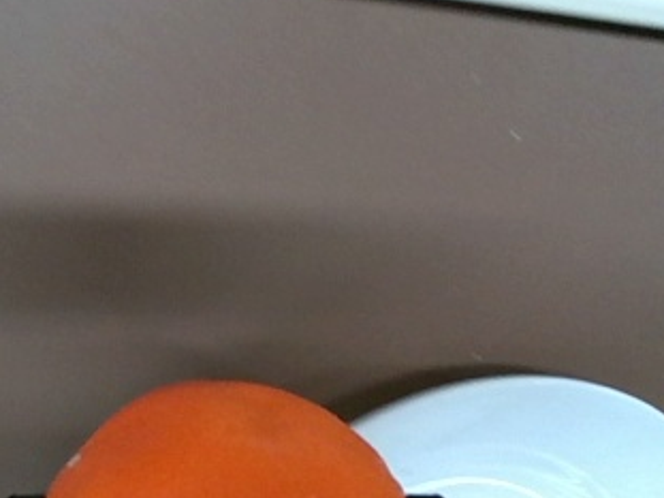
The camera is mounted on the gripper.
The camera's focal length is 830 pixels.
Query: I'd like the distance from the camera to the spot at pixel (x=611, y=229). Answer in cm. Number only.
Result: 30.4
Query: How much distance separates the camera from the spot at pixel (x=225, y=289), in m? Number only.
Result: 0.259
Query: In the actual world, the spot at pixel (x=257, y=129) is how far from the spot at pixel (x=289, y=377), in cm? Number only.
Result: 8.2
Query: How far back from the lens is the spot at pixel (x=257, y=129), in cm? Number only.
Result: 25.1
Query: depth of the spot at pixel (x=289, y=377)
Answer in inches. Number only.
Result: 10.7
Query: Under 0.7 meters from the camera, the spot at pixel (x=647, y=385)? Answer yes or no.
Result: yes
